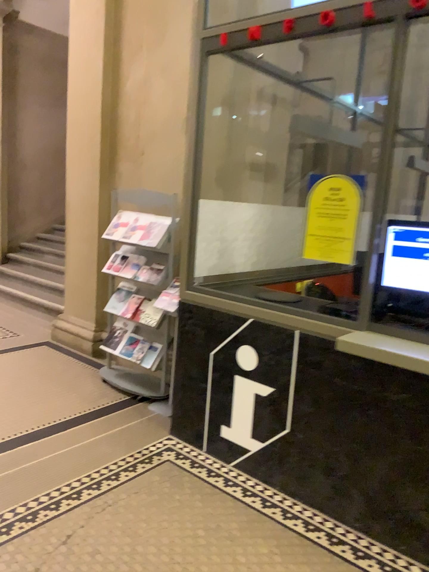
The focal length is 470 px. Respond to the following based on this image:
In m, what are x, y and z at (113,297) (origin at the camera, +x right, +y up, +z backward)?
(-0.82, -0.14, -3.89)

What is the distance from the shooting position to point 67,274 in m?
4.76

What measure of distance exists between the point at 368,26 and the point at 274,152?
1656 millimetres

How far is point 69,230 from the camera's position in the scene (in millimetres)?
4637

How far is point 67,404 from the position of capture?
3.46m

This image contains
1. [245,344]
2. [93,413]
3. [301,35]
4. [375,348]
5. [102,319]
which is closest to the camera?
[375,348]

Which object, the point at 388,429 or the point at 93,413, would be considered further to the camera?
the point at 93,413

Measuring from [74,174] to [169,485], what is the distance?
315 centimetres

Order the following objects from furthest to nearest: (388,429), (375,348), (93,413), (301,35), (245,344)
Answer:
(93,413), (245,344), (301,35), (388,429), (375,348)

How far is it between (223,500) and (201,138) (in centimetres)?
204

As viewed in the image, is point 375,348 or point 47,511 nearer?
point 375,348

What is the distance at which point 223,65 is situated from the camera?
139 inches

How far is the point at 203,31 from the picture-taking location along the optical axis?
105 inches

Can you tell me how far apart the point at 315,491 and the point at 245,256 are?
5.44ft

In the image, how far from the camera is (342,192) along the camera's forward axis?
2.29 metres

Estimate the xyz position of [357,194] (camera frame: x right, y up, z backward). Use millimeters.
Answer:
(693, 411, -2287)

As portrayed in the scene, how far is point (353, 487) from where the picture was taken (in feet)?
7.66

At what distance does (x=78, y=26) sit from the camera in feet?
14.6

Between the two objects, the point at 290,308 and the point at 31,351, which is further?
the point at 31,351

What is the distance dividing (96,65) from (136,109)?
0.69 meters

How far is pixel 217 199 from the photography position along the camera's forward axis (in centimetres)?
383

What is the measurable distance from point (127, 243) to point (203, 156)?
0.91 metres

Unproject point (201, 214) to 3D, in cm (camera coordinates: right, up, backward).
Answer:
(-8, 42, -303)
